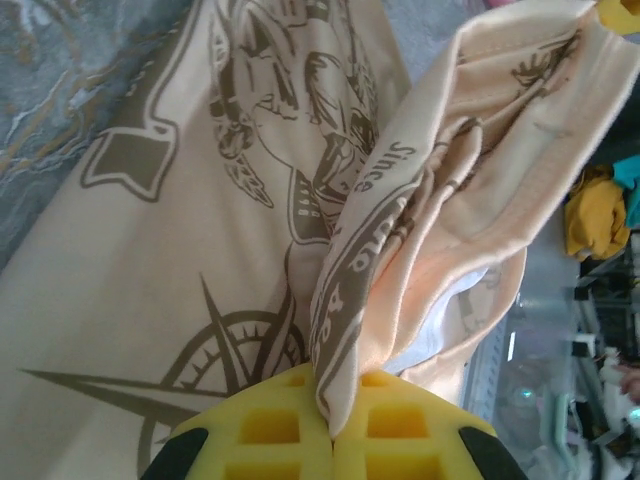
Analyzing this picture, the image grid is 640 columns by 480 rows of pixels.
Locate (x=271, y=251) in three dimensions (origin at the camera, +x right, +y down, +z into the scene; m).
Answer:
(-0.019, 0.004, 0.142)

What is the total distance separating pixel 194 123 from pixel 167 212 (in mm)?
30

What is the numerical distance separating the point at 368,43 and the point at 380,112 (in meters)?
0.035

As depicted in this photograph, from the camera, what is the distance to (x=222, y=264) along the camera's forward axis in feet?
0.419

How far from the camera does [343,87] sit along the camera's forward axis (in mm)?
175

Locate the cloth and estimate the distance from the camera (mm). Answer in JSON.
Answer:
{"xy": [345, 350], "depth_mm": 72}

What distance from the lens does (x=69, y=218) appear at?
0.102m

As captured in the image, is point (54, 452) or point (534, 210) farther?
point (534, 210)

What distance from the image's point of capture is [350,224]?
0.300 ft

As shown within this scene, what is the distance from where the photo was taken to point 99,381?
99mm

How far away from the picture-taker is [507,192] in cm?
11.6

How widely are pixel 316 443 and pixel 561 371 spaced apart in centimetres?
71.8

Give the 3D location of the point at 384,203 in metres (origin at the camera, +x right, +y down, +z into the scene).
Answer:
(0.014, -0.009, 0.091)

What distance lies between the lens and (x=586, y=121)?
11.8 centimetres

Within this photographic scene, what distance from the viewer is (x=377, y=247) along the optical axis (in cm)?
8.2

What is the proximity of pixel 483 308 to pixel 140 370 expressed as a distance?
0.111m

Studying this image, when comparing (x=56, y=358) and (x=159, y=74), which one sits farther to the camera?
(x=159, y=74)

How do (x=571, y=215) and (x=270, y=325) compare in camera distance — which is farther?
(x=571, y=215)
